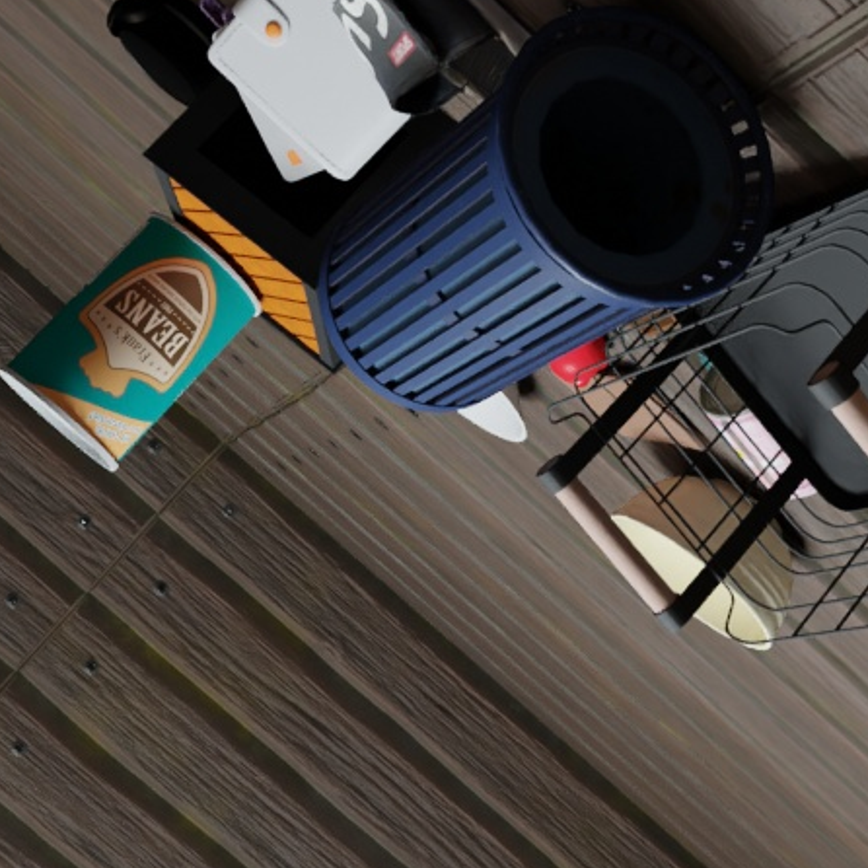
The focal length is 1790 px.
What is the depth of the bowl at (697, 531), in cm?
132.2
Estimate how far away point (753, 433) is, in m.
0.999
